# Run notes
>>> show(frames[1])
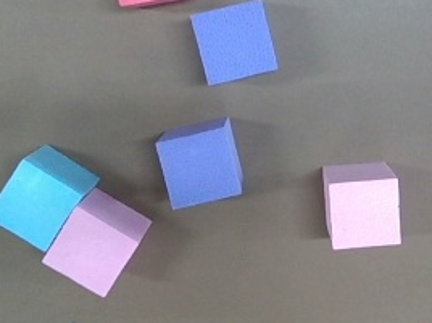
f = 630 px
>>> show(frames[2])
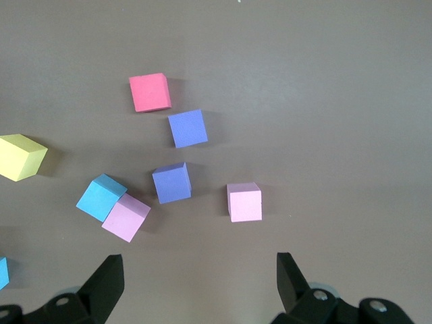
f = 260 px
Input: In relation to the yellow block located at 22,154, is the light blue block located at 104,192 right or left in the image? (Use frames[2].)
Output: right
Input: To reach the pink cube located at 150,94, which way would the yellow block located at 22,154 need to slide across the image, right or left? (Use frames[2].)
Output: right
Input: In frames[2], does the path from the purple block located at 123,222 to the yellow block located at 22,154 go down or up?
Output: up
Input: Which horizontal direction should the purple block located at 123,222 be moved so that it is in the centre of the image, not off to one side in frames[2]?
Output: right
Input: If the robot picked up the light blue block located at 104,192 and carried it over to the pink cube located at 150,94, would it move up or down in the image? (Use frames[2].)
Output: up
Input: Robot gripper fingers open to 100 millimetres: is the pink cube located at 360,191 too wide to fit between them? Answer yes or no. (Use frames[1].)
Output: no
